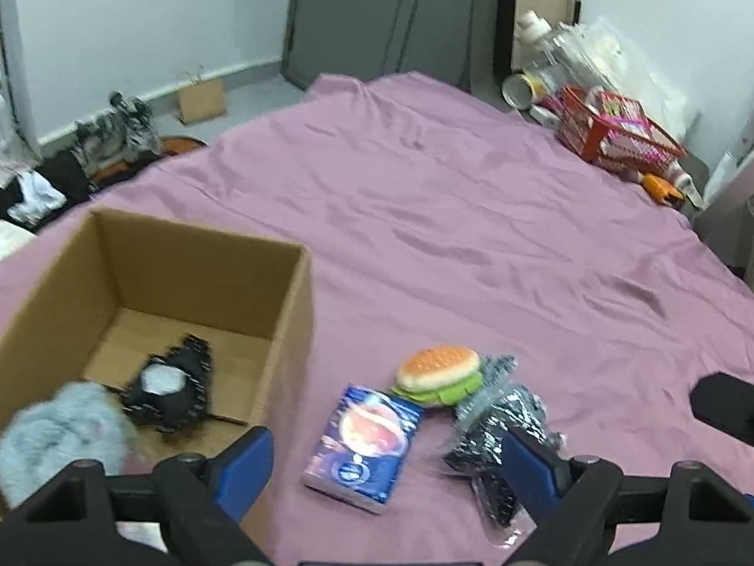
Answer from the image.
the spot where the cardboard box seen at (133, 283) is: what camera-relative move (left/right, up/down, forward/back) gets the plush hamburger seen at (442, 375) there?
20 cm left; 6 cm up; 0 cm forward.
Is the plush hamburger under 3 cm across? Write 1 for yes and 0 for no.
0
